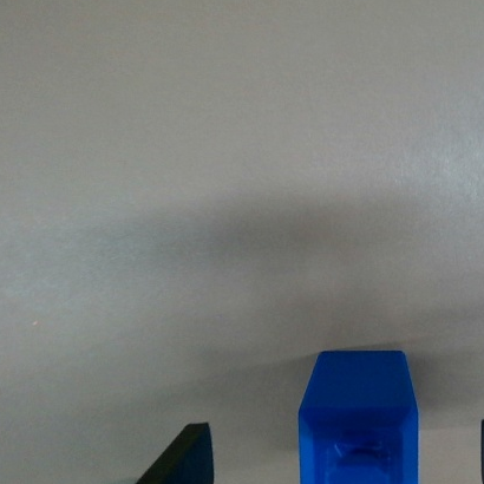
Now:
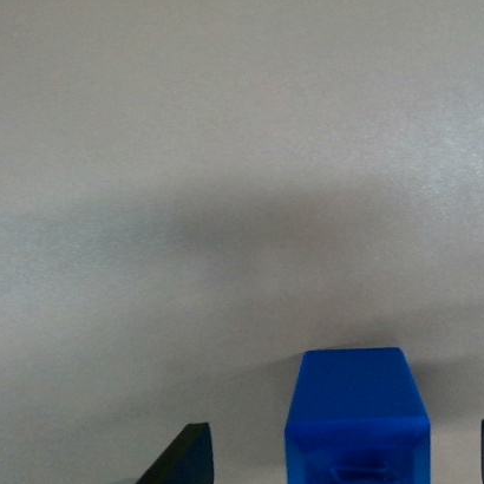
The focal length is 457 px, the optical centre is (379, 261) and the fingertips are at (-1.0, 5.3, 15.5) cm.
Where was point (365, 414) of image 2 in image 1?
[365, 402]
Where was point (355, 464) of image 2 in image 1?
[356, 442]
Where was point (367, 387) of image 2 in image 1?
[370, 382]
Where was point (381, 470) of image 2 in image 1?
[377, 448]
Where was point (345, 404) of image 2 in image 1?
[350, 394]
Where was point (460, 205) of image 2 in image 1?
[457, 228]
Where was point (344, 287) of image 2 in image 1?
[354, 296]
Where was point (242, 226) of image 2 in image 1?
[269, 241]
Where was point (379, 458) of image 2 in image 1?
[375, 438]
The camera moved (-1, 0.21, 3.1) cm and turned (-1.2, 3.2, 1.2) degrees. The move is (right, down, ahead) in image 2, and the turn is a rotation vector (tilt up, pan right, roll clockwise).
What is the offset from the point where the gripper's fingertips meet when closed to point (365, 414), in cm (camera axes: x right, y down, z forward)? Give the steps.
Match in image 1: (365, 402)
Lens distortion: small
Corrected for the turn = (365, 402) rotated by (1.2, -3.2, -1.2) degrees = (342, 393)
Disparity in x = 342 - 365 = -23 px
Pixels from centre = 342 - 379 = -37 px
Depth = (focal length × move right - pixels from centre × move ahead) / disparity = (457 × (-1) - (-37) × 3.1) / (-23) = (-457 - (-114.7)) / (-23) = -342.3 / (-23) = 14.9 cm
Right of the camera = (x - centre x) × depth / focal length = (365 - 379) × 14.9 / 457 = -0.5 cm
Down from the camera = (y - centre y) × depth / focal length = (414 - 261) × 14.9 / 457 = 5.0 cm
Offset = (right, down, depth) - fingertips = (-0.5, 5.0, 14.9) - (-1.0, 5.3, 15.5) = (0.5, -0.3, -0.6) cm
Between the fingers? yes
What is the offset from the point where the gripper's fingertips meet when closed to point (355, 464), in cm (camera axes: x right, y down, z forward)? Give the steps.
Match in image 1: (356, 442)
Lens distortion: small
Corrected for the turn = (356, 442) rotated by (1.2, -3.2, -1.2) degrees = (334, 432)
Disparity in y = 432 - 464 = -32 px
Pixels from centre = 432 - 261 = 171 px
Depth = (focal length × move down - pixels from centre × move ahead) / disparity = (457 × 0.21 - 171 × 3.1) / (-32) = (95.97 - 530.1) / (-32) = -434.13 / (-32) = 13.6 cm
Right of the camera = (x - centre x) × depth / focal length = (355 - 379) × 13.6 / 457 = -0.7 cm
Down from the camera = (y - centre y) × depth / focal length = (464 - 261) × 13.6 / 457 = 6.0 cm
Offset = (right, down, depth) - fingertips = (-0.7, 6.0, 13.6) - (-1.0, 5.3, 15.5) = (0.3, 0.7, -1.9) cm
Between the fingers? yes
